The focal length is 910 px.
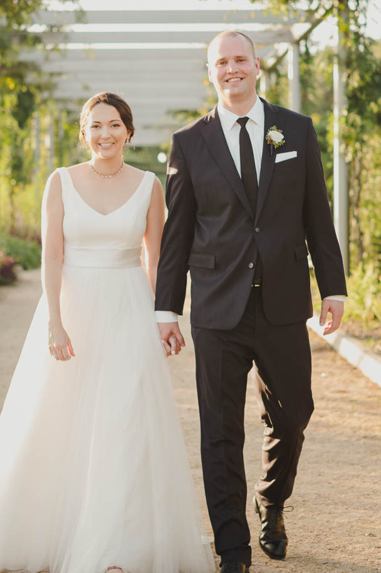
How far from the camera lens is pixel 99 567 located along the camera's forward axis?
122 inches

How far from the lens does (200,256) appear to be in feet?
10.6

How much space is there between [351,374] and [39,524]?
4339 mm

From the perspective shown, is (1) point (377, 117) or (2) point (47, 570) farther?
(1) point (377, 117)

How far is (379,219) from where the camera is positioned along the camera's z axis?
1067 cm

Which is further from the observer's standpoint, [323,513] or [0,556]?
[323,513]

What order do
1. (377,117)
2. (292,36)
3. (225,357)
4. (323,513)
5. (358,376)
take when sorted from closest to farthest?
(225,357) < (323,513) < (358,376) < (377,117) < (292,36)

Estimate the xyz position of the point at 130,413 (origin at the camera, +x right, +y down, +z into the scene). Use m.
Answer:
(-0.22, 0.46, 3.31)

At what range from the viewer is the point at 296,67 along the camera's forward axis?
13.3 m

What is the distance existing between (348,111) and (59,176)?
7.20m

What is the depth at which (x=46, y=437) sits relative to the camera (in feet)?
11.2

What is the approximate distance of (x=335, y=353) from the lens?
27.3 feet

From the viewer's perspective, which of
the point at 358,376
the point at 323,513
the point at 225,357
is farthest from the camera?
the point at 358,376

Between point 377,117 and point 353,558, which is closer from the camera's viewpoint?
point 353,558

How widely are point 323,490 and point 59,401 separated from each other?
1.56 m

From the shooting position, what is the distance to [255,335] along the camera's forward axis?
10.6 ft

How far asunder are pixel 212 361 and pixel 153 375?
28cm

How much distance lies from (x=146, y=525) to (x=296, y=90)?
10842mm

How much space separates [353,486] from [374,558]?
0.95 metres

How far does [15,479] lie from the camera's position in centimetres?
336

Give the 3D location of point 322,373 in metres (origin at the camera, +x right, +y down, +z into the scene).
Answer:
(1.06, 0.70, 7.34)

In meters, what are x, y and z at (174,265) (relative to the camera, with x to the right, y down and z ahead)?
(-0.06, -0.07, 3.27)

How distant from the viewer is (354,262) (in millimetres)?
11268
